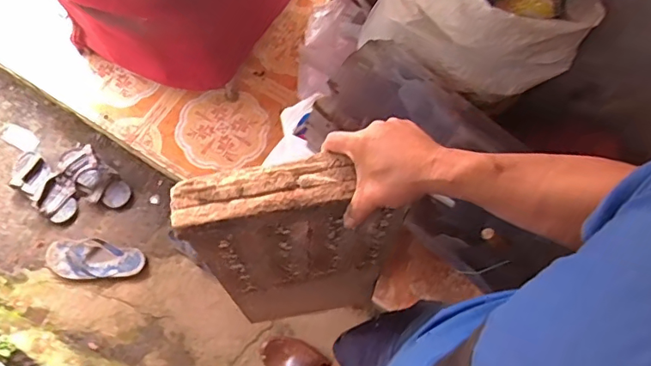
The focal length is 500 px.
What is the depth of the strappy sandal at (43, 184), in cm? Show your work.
Edges: (17, 162), (75, 215)
Physical size ≈ 24.2 cm
Size in the image = √((75 - 17)² + (215 - 162)²) = 79 px
Depth = focal length × physical size / size in the image = 500 × 24.2 / 79 = 153.2 cm
